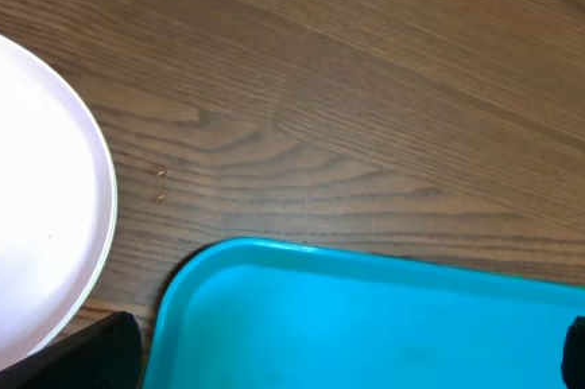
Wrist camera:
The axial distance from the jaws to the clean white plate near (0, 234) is 11 centimeters.
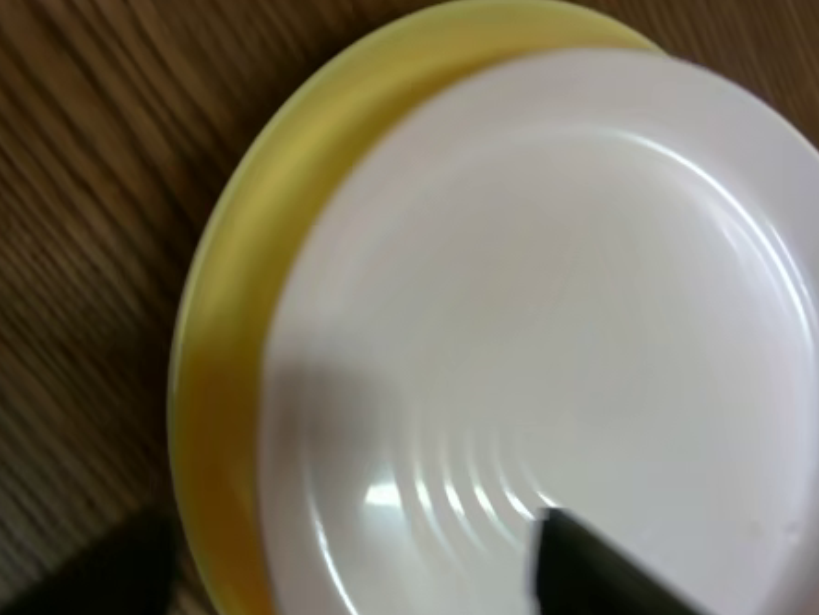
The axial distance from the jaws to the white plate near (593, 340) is 7 centimeters.
